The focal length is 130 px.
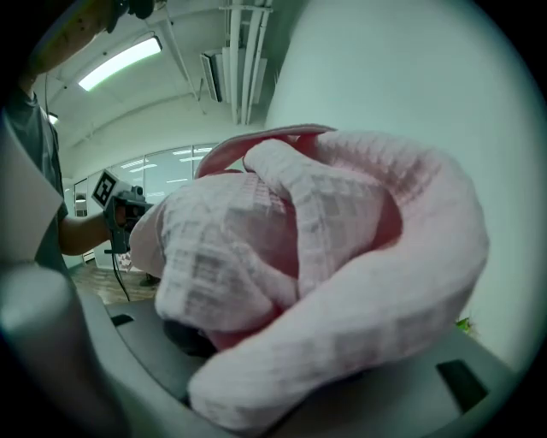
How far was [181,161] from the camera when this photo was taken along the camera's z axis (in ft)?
6.575

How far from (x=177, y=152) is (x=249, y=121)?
1469 mm

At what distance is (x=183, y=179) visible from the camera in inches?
81.21

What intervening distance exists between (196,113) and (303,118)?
8.237 ft

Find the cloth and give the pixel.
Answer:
(325,257)

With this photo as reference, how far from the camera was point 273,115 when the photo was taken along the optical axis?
138.7 cm

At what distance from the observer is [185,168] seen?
2.041m

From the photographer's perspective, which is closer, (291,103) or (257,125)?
(291,103)

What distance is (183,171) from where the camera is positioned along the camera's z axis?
204.0 cm

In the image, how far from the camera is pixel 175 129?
1.862m

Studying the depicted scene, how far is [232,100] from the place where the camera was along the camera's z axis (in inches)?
57.48

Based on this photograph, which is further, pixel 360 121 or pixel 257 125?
pixel 257 125

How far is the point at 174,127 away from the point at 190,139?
475mm

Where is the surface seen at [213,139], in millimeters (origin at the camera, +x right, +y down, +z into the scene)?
(-1125, -1459, 2050)

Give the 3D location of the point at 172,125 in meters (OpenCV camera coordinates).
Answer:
(-2.017, -1.852, 1.831)

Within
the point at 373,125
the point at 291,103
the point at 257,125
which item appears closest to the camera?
the point at 373,125

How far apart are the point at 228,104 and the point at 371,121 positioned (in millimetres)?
2818

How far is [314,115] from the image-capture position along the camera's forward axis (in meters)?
0.590
